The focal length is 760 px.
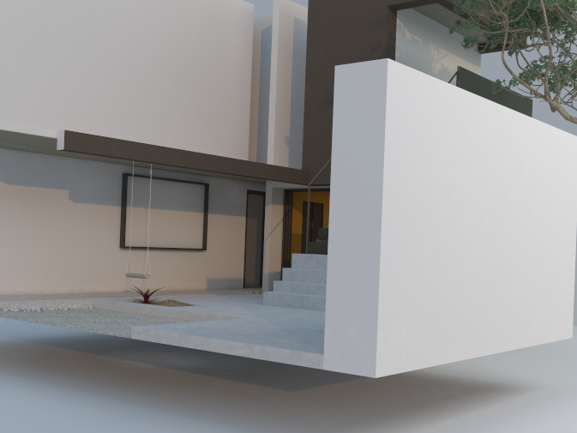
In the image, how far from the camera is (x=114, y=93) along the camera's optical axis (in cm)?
1304

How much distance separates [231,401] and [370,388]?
5.83 feet

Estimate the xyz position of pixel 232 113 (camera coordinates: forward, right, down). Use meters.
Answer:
(15.23, -1.10, -2.04)

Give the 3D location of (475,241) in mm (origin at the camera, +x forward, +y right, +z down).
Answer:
(6743, 1682, 223)

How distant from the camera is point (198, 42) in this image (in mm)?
14522

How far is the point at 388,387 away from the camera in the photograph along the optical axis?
28.3ft

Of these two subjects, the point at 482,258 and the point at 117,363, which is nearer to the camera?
the point at 482,258

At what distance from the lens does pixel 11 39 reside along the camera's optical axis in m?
11.6

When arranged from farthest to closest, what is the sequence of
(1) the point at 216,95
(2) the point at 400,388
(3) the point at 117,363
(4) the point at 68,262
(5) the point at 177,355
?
1. (1) the point at 216,95
2. (4) the point at 68,262
3. (5) the point at 177,355
4. (3) the point at 117,363
5. (2) the point at 400,388

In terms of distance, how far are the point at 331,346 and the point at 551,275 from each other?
3.53 m

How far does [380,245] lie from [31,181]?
7.85 m

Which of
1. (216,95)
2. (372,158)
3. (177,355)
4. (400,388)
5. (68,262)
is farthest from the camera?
(216,95)

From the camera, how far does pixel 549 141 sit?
26.5 feet

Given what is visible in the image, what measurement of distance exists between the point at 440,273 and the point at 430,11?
343 inches

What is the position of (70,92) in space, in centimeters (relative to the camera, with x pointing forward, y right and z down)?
(1239, -349, -199)

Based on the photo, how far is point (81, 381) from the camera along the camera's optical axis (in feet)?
27.6

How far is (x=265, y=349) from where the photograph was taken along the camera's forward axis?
621 cm

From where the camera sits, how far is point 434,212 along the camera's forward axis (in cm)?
616

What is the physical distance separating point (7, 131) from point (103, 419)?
14.8 ft

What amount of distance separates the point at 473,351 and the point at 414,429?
874 millimetres

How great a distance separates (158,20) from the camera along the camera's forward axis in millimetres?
13773

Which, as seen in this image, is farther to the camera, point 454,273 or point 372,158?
point 454,273

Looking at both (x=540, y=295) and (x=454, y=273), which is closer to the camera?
(x=454, y=273)
